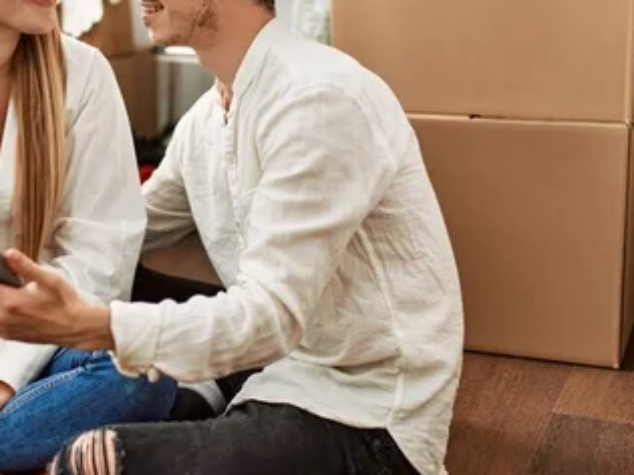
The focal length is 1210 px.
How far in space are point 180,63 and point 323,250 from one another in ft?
6.88

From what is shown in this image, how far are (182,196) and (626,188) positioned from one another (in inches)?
29.4

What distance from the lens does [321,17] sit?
9.43 ft

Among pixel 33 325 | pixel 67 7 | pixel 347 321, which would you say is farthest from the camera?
pixel 67 7

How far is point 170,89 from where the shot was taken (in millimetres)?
3442

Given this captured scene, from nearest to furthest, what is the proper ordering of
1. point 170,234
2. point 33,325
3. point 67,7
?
point 33,325 < point 170,234 < point 67,7

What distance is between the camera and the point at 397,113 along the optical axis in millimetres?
1508

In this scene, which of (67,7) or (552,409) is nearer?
(552,409)

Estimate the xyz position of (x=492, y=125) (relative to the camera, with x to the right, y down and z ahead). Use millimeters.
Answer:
(299, -192, 2106)

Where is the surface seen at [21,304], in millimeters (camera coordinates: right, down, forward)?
(-307, 71, 1240)

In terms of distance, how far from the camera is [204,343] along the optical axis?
1.32 m

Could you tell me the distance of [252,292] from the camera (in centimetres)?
135

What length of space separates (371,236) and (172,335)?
1.08 ft

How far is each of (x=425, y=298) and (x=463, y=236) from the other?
625 mm

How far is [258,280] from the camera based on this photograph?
1364mm

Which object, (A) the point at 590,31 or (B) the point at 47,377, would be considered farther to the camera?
(A) the point at 590,31

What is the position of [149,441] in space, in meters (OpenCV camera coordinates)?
(-0.20, 0.24, 1.45)

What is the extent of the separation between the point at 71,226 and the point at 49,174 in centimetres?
8

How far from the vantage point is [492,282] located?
2177 mm

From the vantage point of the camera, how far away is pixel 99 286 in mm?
1620

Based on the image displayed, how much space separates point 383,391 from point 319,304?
140 mm

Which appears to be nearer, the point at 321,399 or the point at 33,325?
the point at 33,325

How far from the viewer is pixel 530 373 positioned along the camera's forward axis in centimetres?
213
